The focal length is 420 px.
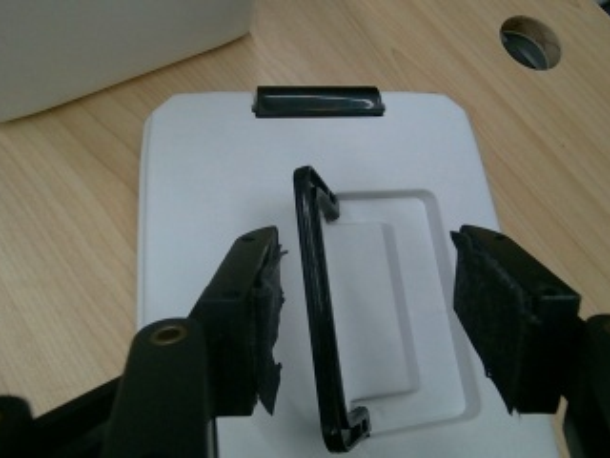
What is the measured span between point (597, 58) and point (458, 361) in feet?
0.93

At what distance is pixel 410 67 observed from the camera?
0.28 meters

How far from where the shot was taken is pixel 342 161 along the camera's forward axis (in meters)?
0.20

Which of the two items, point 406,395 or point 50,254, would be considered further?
point 50,254

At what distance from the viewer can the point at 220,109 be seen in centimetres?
20.0

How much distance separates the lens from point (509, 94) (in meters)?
0.28

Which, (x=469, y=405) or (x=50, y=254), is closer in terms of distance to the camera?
(x=469, y=405)

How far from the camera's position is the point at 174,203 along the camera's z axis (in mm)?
184

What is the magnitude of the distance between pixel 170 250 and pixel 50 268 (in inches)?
2.83

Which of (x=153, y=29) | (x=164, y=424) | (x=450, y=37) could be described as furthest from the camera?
(x=450, y=37)

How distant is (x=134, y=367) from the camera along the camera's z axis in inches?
2.44

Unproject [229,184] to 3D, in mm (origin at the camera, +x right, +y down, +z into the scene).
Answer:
(-33, -20, 189)

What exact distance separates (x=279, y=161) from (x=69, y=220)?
11.1cm

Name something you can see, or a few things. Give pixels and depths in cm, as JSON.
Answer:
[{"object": "lid", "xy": [216, 191], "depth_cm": 18.7}]

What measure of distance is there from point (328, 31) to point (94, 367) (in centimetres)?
24.1

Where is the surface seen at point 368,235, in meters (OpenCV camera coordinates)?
(0.030, 0.003, 0.194)

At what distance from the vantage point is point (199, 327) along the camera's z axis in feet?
0.23

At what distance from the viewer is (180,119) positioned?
0.646 feet
